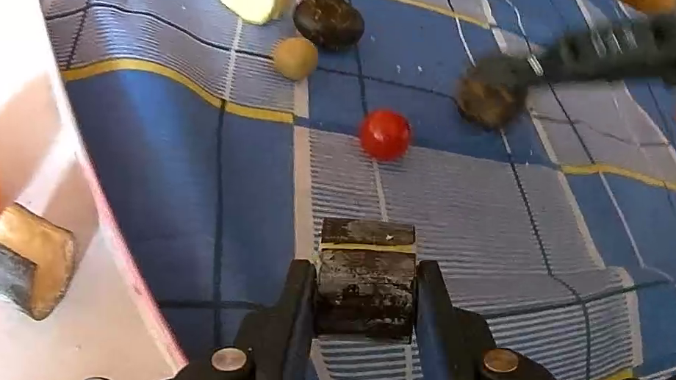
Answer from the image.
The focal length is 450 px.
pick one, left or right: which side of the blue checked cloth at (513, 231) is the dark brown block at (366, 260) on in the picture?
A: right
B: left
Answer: B
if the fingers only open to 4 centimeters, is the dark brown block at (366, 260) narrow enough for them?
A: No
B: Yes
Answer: B
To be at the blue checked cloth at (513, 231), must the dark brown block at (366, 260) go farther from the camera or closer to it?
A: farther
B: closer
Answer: A
